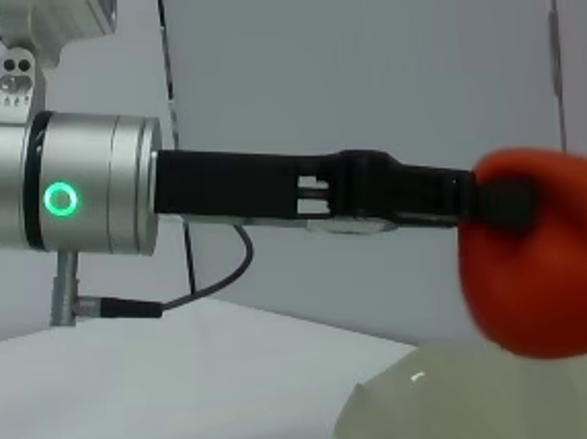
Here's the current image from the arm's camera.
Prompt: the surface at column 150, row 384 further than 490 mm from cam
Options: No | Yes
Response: Yes

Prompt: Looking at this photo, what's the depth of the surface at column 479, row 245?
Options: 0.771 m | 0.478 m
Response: 0.478 m

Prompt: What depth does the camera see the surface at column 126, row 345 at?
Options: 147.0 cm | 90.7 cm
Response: 90.7 cm

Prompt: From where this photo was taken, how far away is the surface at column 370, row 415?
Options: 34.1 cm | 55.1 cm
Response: 55.1 cm

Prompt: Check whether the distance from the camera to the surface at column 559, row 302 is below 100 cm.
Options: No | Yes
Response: Yes

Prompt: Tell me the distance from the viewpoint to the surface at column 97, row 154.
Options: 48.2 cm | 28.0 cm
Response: 48.2 cm

